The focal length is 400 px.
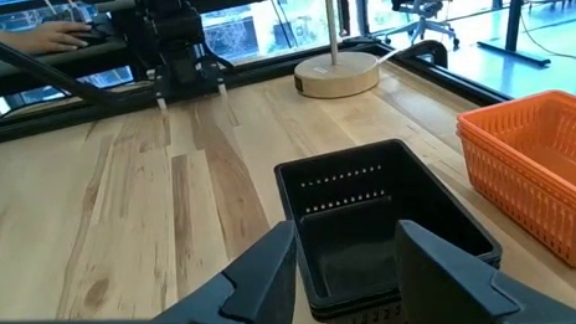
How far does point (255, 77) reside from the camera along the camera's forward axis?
76.8 centimetres

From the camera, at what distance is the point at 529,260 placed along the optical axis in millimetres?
293

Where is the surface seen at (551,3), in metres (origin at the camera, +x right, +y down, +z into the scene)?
(2.925, -1.763, 4.307)

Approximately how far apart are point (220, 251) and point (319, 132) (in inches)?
9.42

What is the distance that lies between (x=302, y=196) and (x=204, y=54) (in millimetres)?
513

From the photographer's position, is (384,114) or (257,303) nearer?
(257,303)

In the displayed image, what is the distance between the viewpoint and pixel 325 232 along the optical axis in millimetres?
356

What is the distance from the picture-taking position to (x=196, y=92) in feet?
2.421

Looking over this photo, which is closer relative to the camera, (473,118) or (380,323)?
(380,323)

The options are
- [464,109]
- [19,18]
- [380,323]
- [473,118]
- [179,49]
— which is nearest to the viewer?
[380,323]

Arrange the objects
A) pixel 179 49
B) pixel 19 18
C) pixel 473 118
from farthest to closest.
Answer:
pixel 19 18 → pixel 179 49 → pixel 473 118

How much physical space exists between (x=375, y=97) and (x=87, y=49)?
700mm

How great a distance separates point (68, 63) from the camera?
0.947 metres

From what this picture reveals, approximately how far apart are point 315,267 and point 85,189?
0.331 meters

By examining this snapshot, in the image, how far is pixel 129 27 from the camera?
0.947m

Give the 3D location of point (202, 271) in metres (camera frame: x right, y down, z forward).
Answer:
(-0.072, 0.093, 0.345)

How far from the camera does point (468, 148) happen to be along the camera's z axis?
355 mm

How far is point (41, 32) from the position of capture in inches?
38.52

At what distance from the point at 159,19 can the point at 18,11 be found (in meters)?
3.655

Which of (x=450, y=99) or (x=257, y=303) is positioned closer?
(x=257, y=303)

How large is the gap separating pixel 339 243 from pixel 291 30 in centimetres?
366.2

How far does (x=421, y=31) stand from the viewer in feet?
12.016

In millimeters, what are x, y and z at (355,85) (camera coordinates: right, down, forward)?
(107, -121, 632)
